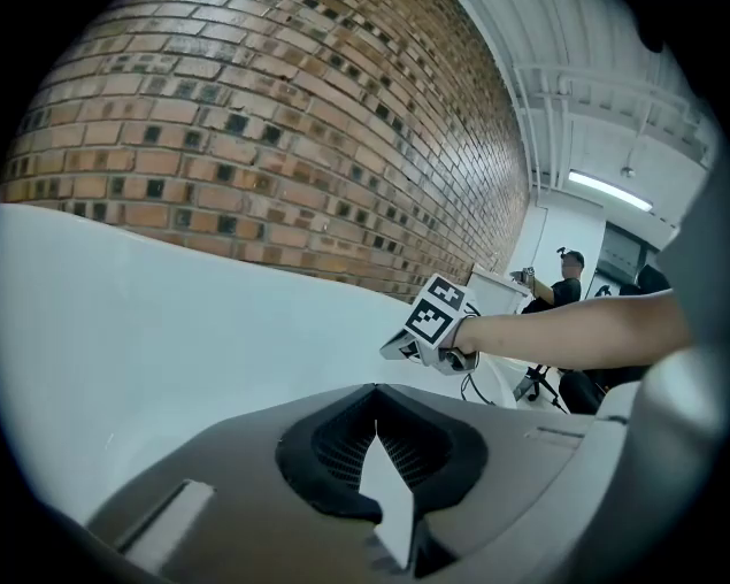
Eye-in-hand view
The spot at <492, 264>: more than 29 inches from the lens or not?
yes
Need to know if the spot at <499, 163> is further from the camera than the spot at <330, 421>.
yes
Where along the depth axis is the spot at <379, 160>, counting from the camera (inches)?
Maybe 19.4 inches.
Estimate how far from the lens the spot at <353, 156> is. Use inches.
It's roughly 17.4 inches from the lens.
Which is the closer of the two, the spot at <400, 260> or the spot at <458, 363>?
That's the spot at <458, 363>.
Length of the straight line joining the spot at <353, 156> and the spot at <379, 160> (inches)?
I'd say 4.0 inches.
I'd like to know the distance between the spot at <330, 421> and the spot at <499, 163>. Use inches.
Roughly 71.8 inches.
